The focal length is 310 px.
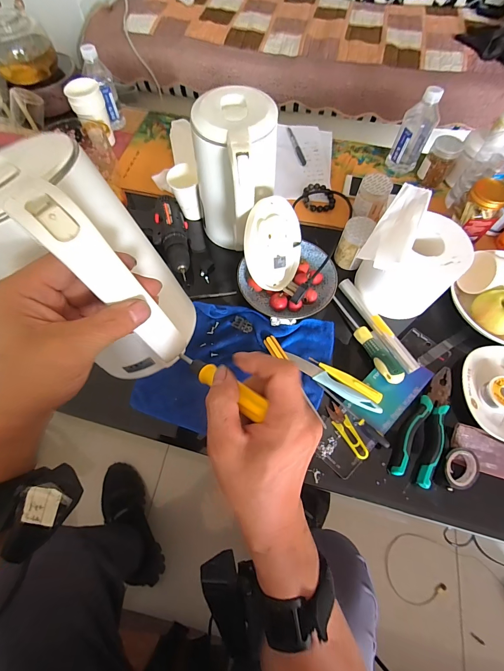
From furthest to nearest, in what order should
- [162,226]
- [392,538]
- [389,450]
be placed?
[392,538] > [162,226] > [389,450]

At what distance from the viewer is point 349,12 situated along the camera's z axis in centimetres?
113.9

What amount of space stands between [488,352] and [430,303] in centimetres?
12.0

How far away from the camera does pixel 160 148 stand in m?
0.736

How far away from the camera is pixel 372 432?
0.467 m

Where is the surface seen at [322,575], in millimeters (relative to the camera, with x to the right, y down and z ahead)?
(55, 189, 237)

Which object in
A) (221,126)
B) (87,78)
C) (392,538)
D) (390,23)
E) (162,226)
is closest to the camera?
(221,126)

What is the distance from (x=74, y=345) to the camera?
7.46 inches

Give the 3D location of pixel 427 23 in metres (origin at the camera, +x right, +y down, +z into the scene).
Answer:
(0.604, -1.075, 1.098)

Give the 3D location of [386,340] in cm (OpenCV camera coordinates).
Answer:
(23.0, 0.9, 52.9)

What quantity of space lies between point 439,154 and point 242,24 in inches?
36.97

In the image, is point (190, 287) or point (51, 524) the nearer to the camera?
point (51, 524)

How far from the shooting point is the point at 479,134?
0.613 m

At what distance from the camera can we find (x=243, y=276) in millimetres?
564

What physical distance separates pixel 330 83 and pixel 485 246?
81.7 centimetres

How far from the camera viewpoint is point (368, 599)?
12.69 inches

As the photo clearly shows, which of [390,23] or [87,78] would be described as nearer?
[87,78]

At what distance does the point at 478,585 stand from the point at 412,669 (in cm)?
23.8

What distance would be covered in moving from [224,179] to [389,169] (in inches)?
17.49

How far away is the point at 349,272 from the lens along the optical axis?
0.604 meters

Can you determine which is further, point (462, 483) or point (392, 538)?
point (392, 538)

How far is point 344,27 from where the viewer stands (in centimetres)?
109.5

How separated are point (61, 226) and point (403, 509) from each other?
514mm
